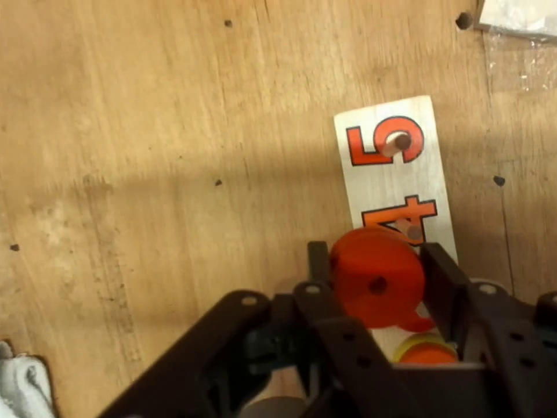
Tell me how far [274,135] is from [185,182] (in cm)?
6.2

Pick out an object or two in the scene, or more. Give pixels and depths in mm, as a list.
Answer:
- pale wooden peg board (383, 180): 244 mm

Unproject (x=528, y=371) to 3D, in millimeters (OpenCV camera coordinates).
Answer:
(50, 33, 83)

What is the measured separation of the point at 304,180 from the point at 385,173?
47 millimetres

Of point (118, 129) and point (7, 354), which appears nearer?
point (118, 129)

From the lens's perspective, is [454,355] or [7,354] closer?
[454,355]

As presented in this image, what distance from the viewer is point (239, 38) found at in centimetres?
25.0

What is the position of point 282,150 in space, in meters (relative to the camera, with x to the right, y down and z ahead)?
(0.002, -0.035, 0.252)

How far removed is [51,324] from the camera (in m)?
0.286

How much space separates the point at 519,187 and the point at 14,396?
335mm

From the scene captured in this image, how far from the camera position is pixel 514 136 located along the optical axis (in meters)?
0.232

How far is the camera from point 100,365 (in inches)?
11.13

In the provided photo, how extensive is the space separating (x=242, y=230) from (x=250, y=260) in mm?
19

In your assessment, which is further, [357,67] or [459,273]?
[357,67]

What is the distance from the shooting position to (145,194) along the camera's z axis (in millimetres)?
268

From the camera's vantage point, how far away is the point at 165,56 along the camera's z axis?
258 mm

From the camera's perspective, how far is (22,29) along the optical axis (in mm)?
270

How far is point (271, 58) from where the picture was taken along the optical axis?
0.815 feet
